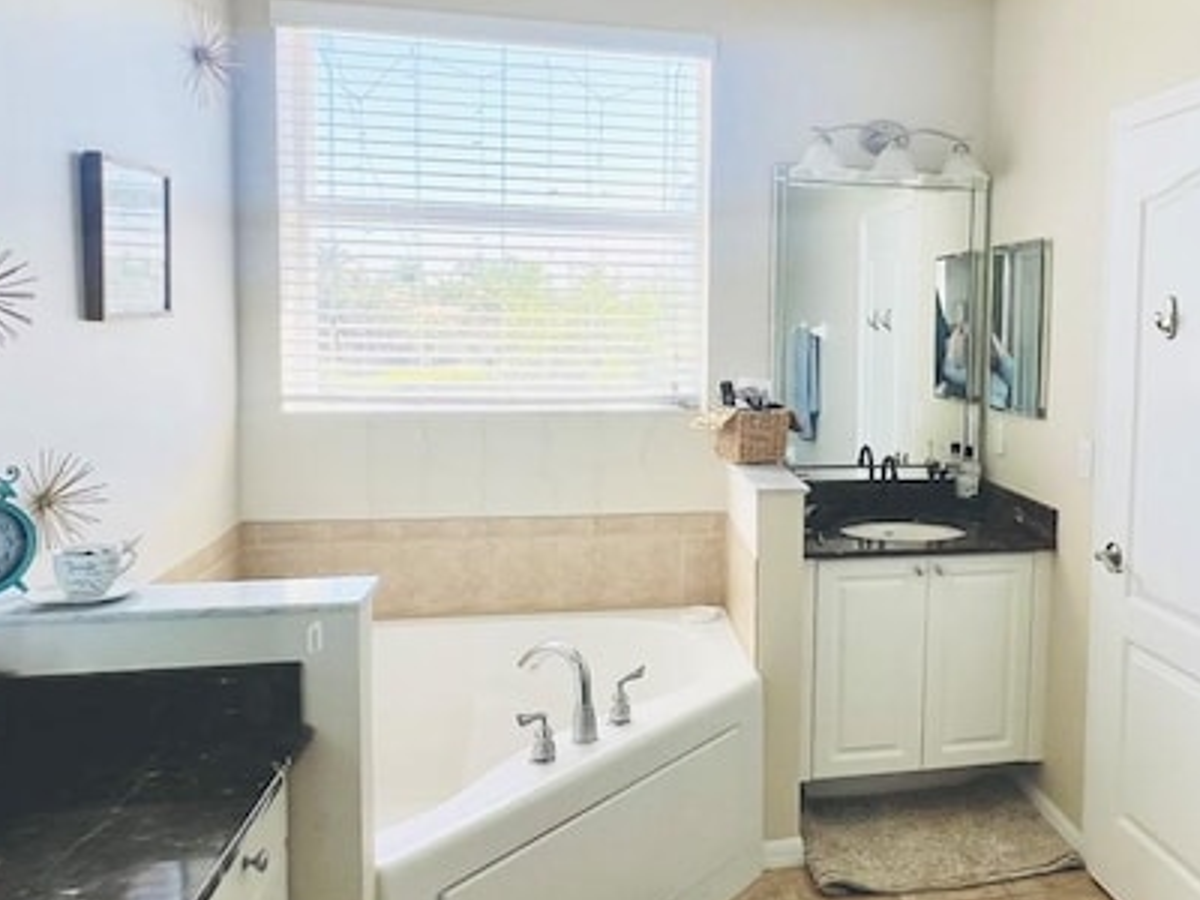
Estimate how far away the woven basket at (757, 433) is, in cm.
284.0
